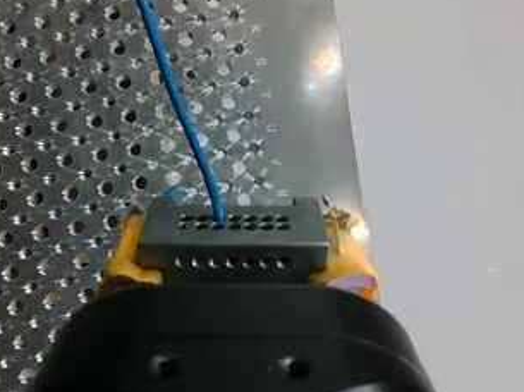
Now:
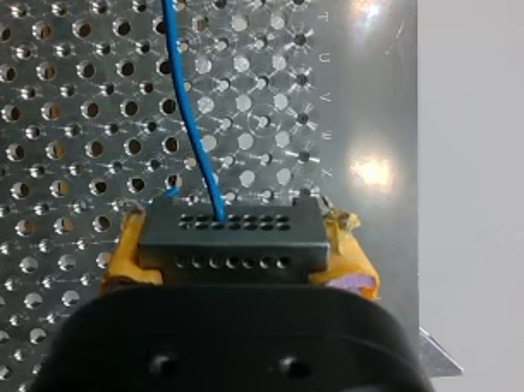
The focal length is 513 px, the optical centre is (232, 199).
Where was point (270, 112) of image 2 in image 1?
[226, 146]
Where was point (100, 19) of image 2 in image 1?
[69, 80]
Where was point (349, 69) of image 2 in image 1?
[289, 103]
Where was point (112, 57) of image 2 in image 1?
[82, 111]
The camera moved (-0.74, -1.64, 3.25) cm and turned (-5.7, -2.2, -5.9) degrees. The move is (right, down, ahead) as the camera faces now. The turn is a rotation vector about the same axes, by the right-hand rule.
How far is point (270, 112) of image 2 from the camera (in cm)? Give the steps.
Same point in image 1: (226, 146)
Lens distortion: small
Without the rotation = (226, 146) rotated by (5.7, 2.2, 5.9) degrees = (254, 94)
Parallax in y = 94 - 112 = -18 px
Pixels from centre = 94 - 199 = -105 px
Depth = (focal length * move down - pixels from centre * move ahead) / parallax = (513 * (-1.64) - (-105) * 3.25) / (-18) = (-841.32 - (-341.25)) / (-18) = -500.07 / (-18) = 27.8 cm
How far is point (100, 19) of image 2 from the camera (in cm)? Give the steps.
Same point in image 1: (69, 80)
Lens distortion: small
Without the rotation = (69, 80) rotated by (5.7, 2.2, 5.9) degrees = (102, 11)
Parallax in y = 11 - 19 = -8 px, too small to triangulate
Estimated depth ~ 26.0 cm
